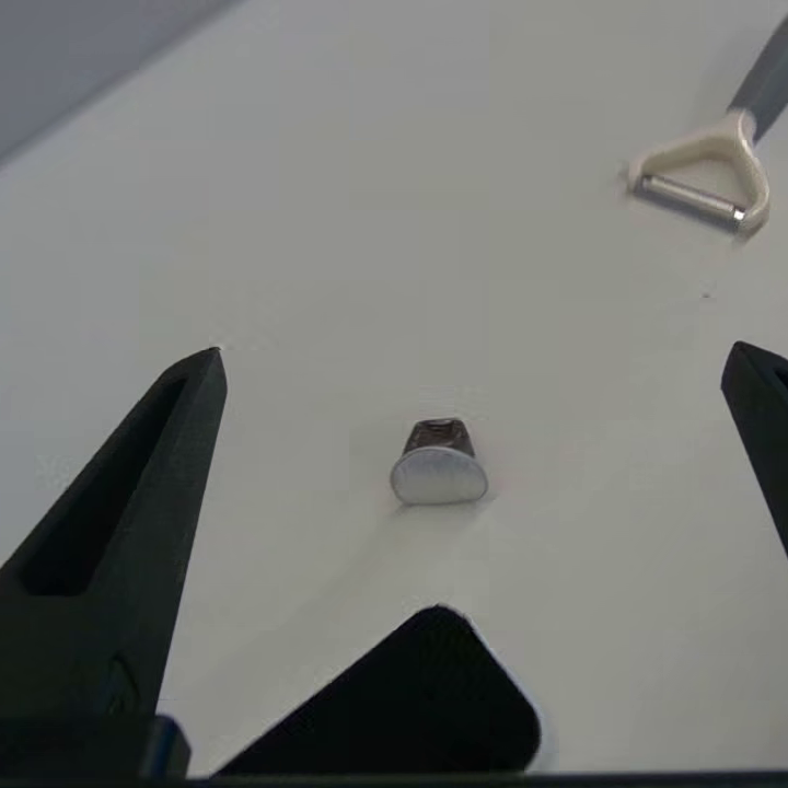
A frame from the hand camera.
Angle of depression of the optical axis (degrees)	57
